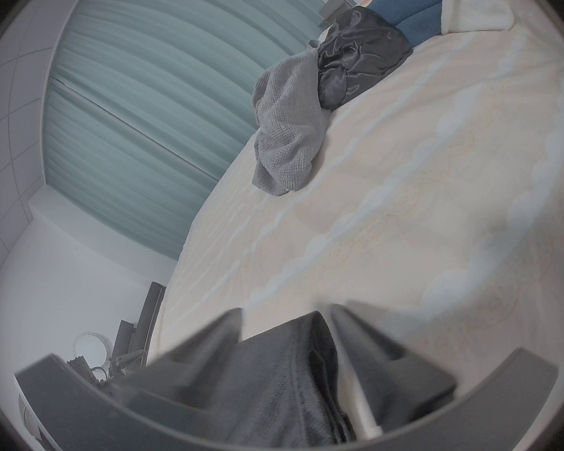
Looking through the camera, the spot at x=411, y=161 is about 0.097 meters away.
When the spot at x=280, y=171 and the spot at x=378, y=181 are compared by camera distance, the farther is the spot at x=280, y=171.
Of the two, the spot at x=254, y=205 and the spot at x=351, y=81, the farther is the spot at x=254, y=205.
